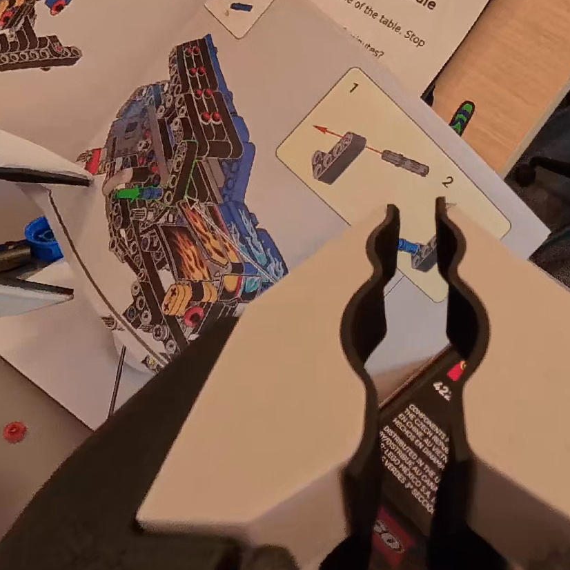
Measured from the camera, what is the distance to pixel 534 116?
0.581 ft

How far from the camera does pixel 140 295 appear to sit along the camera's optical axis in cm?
20.6

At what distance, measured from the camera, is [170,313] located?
0.20 m

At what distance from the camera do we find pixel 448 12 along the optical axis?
7.51 inches

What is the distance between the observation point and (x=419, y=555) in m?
0.14

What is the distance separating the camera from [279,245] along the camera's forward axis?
0.19m

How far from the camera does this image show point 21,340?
0.43 meters

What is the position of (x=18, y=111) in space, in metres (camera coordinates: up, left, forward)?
(0.071, 0.100, 0.251)

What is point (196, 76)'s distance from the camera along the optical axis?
0.675 feet

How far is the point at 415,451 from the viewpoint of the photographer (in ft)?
0.44
